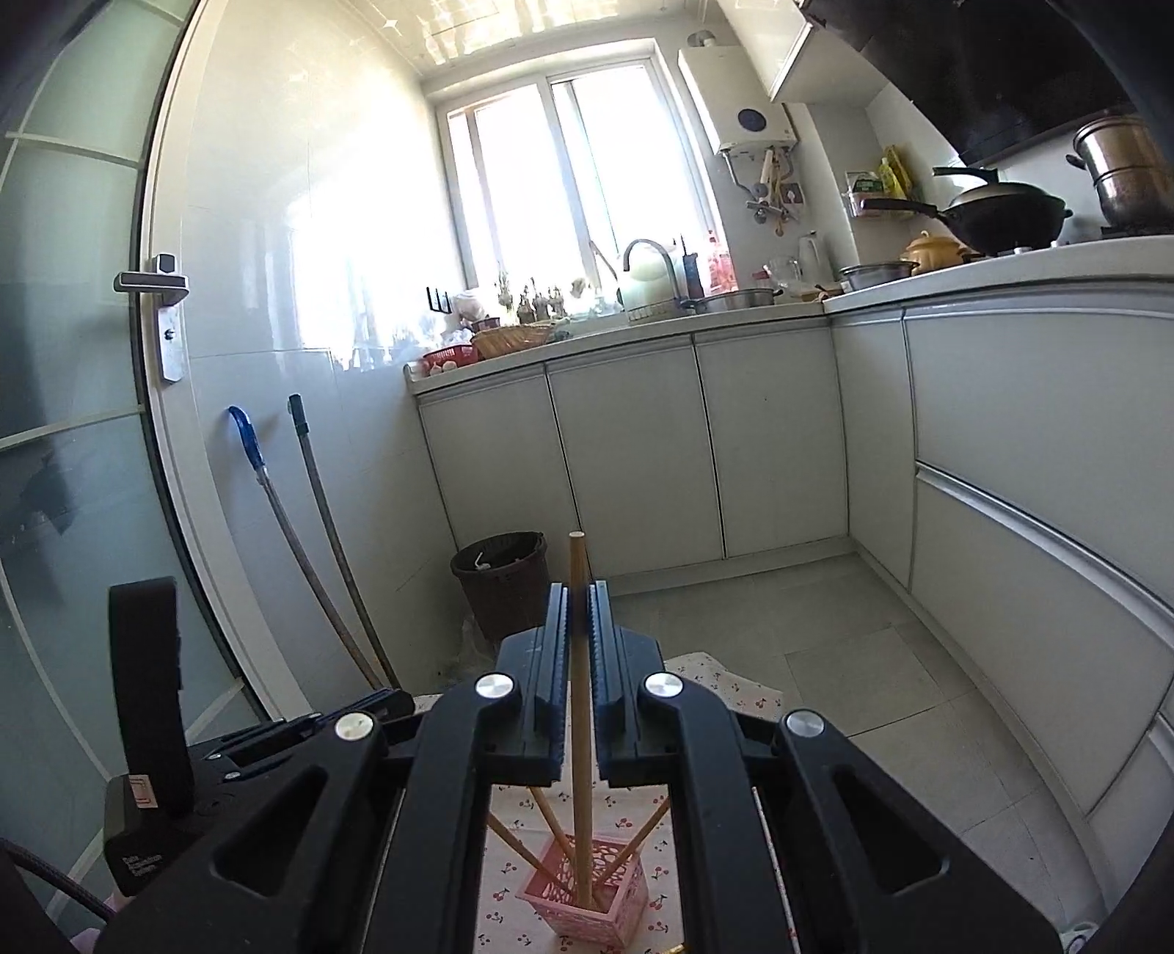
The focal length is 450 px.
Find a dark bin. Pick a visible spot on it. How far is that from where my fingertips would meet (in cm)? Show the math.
Where the fingertips would meet: at (583, 610), depth ≈ 12.9 cm
Dark bin: at (507, 597), depth ≈ 107.5 cm
Forward = object depth - fingertip depth = 107.5 - 12.9 = 94.6 cm
Right of the fingertips ≈ -17.7 cm
Down from the fingertips ≈ 23.8 cm
Straight-line distance = √(forward² + right² + down²) = √(94.6² + (-17.7)² + 23.8²) = 99.1 cm
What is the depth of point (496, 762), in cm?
6.4
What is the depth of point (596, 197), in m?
1.631
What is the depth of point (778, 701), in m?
0.538
